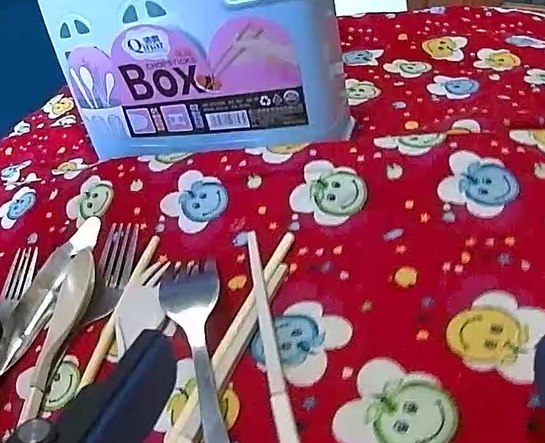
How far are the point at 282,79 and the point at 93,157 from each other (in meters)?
0.192

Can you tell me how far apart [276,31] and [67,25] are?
144mm

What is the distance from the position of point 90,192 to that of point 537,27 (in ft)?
1.331

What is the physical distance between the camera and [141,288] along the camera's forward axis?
0.693 ft

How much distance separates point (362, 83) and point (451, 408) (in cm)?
27.7

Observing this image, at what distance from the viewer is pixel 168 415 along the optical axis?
16.3 cm

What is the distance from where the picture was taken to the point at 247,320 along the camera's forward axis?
0.186 meters

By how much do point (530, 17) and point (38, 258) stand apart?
0.467 meters

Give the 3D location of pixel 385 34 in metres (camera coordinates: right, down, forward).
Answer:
(0.103, -0.178, 0.411)

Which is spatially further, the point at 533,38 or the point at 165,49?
the point at 533,38

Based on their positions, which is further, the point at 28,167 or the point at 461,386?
the point at 28,167

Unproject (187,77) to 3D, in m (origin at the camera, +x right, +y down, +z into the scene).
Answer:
(-0.051, -0.082, 0.261)

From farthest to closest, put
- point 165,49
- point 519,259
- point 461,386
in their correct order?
point 165,49
point 519,259
point 461,386

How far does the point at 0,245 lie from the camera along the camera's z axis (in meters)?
0.282

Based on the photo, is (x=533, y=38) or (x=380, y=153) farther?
(x=533, y=38)

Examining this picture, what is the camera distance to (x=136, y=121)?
0.296 meters

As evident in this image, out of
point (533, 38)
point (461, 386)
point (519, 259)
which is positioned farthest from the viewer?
point (533, 38)

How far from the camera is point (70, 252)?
0.810 feet

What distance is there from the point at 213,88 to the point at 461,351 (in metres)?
0.194

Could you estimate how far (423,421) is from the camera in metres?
0.134

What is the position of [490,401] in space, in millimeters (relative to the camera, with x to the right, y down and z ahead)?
(68, 59, 131)

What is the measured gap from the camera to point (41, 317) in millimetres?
218

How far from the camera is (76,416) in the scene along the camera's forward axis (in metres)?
0.078
